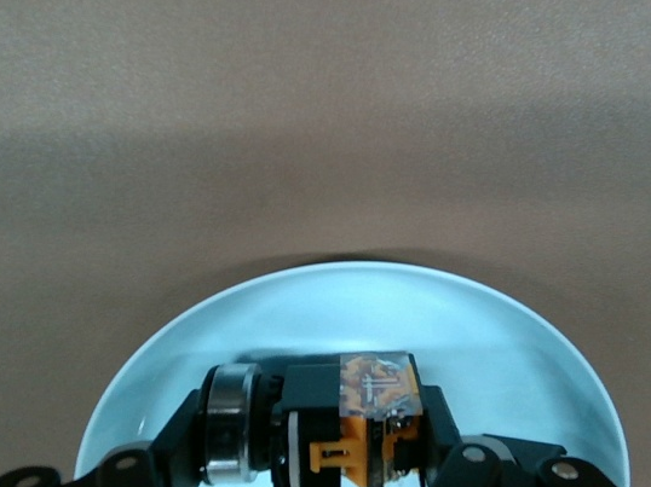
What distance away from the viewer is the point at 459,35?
0.441 feet

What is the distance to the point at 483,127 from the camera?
14.1cm

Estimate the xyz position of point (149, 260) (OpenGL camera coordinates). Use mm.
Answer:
(-57, -5, -154)

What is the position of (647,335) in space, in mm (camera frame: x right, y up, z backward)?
(113, -32, -159)

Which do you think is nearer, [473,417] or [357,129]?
[357,129]

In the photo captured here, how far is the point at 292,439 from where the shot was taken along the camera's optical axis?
127 millimetres

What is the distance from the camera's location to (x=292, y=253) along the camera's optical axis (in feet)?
0.50

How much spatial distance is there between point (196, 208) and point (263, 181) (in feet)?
0.07

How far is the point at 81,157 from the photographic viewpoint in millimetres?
146

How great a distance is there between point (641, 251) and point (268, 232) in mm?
124

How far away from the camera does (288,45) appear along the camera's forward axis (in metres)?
0.14

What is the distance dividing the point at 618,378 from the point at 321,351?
108 mm

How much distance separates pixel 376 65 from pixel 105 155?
0.285 feet

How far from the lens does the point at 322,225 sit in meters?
0.15

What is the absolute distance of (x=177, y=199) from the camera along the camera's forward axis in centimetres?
14.9

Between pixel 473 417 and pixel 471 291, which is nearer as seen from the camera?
pixel 471 291

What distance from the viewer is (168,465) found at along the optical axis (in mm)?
122

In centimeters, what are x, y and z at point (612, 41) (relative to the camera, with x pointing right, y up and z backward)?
(8.6, 6.1, -13.4)

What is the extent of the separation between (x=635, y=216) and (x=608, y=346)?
0.05 meters

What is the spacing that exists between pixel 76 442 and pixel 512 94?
0.19 metres
